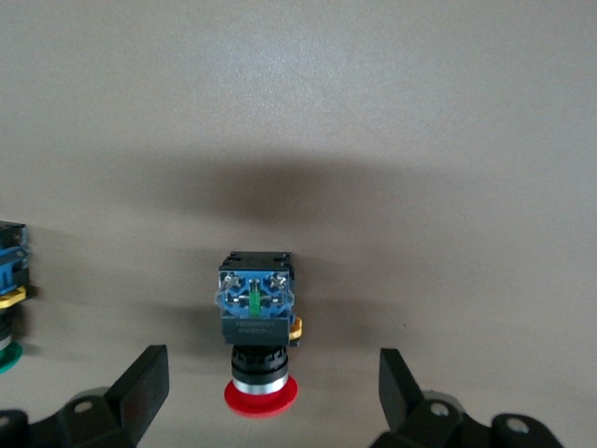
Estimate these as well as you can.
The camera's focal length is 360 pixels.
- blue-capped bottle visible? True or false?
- false
